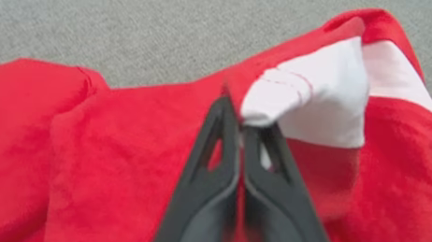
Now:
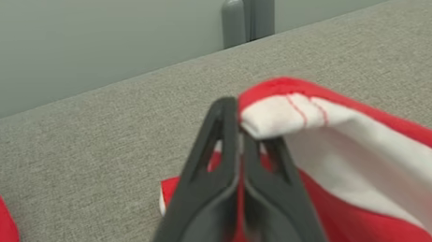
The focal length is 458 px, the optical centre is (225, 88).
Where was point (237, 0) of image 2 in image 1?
out of view
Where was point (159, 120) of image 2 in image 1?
out of view
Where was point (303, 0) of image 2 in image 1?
out of view
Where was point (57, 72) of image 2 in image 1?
out of view
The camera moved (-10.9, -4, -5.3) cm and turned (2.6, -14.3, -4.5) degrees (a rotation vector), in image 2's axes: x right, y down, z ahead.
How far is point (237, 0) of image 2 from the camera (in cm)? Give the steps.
Same point in image 1: out of view, so can't triangulate
Depth ≈ 66.7 cm
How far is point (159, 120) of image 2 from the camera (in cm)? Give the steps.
Same point in image 1: out of view, so can't triangulate
Depth ≈ 34.3 cm
